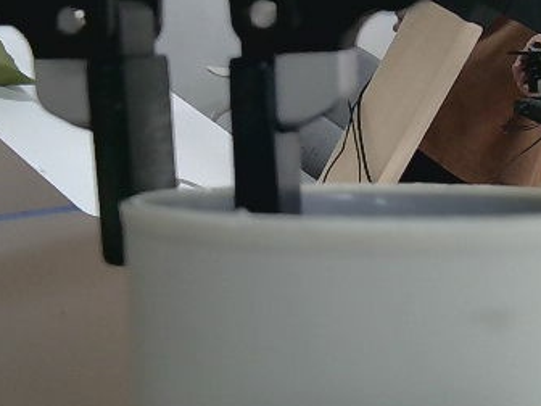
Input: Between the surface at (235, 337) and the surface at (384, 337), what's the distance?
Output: ~0.9 in
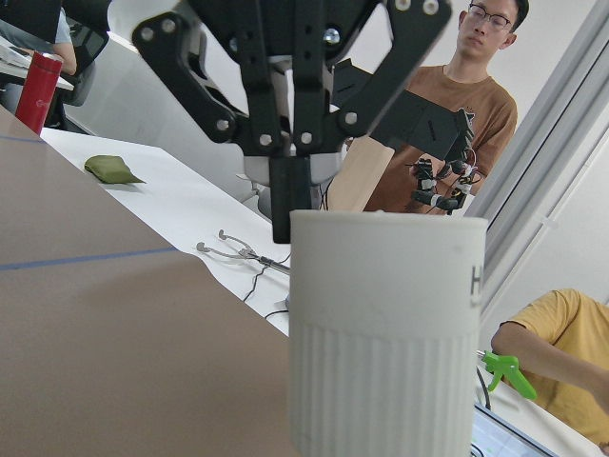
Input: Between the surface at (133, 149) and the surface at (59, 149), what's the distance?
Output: ~13.0 in
